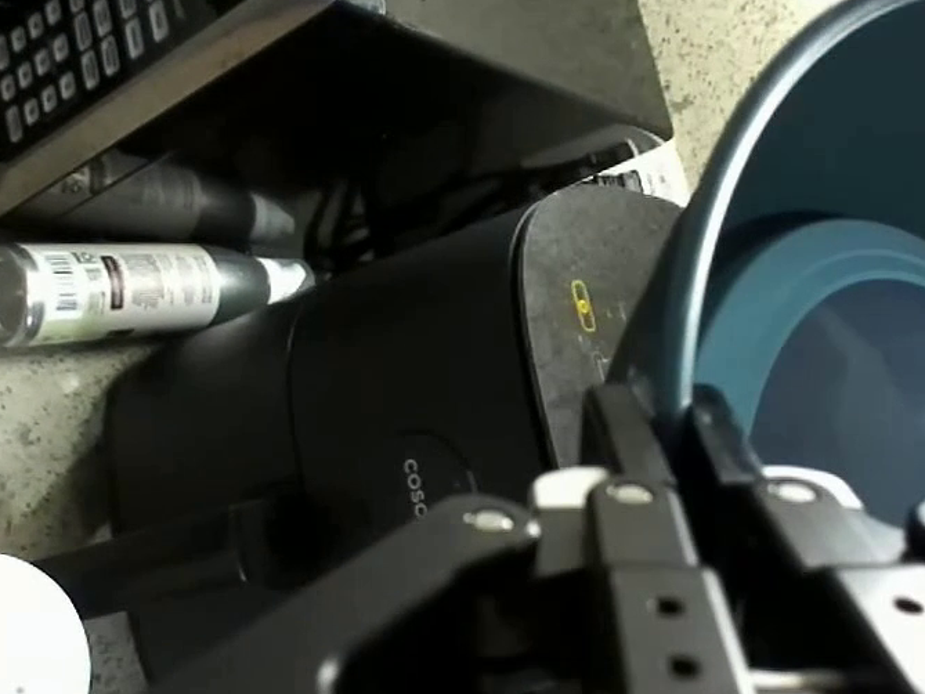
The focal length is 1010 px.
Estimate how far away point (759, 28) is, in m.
0.65
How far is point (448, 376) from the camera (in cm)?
43.0
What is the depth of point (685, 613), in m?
0.10
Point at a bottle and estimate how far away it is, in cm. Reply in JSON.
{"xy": [126, 292], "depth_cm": 54.7}
